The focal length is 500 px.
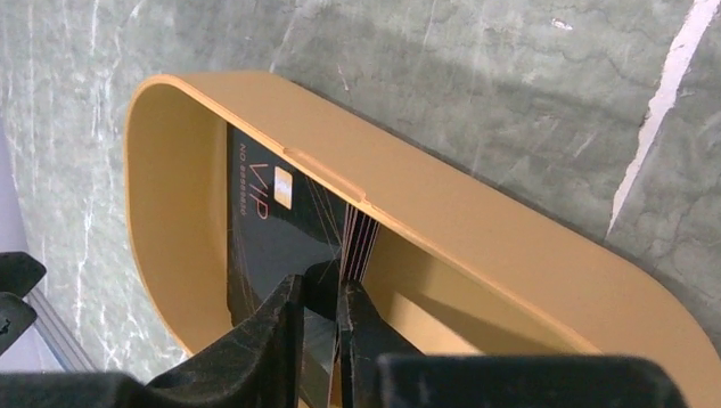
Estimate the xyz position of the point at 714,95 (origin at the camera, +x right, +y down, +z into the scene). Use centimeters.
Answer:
(6.7, -2.0, 9.6)

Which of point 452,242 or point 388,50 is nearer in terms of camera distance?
point 452,242

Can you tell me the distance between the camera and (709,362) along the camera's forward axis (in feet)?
0.319

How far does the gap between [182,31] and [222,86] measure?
0.085 meters

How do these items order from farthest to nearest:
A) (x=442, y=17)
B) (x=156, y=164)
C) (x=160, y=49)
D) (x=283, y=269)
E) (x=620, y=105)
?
(x=160, y=49), (x=156, y=164), (x=283, y=269), (x=442, y=17), (x=620, y=105)

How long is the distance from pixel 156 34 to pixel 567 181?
19.2cm

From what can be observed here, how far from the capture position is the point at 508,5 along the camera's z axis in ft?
0.385

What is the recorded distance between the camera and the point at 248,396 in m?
0.064

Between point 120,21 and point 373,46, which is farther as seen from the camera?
point 120,21

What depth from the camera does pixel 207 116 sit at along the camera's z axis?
0.574 feet

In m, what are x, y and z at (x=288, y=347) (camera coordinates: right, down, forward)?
(-0.016, 0.032, 0.109)

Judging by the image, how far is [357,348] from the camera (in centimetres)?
8.9

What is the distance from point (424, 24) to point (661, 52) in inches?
2.23

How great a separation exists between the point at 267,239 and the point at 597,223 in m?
0.095

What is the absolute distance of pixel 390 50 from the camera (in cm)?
14.2

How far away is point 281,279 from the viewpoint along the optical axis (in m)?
0.156

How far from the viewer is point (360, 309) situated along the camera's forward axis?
0.115 metres

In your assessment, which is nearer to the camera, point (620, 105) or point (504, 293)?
point (504, 293)

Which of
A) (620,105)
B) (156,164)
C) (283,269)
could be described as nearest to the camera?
(620,105)

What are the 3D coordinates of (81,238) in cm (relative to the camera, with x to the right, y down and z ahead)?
(-21.8, 2.7, 37.6)

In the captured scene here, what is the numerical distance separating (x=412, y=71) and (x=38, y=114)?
13.79 inches

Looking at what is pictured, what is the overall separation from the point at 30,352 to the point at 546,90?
0.693 meters

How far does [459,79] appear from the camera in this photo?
130mm
